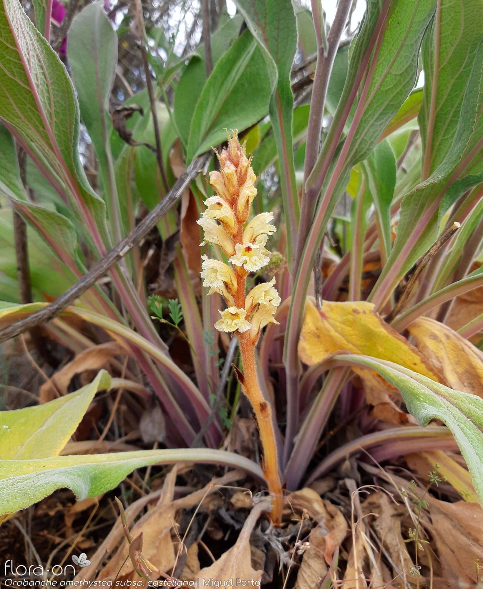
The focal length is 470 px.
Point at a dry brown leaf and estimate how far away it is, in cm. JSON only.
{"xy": [151, 537], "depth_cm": 23.8}
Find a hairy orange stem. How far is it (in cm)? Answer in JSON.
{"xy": [259, 397], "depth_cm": 20.7}
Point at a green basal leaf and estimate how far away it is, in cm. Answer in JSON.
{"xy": [199, 75], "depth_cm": 32.4}
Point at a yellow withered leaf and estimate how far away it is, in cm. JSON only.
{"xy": [355, 337], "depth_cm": 25.0}
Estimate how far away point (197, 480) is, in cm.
29.6
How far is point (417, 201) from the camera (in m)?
0.24
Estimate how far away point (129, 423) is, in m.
0.36
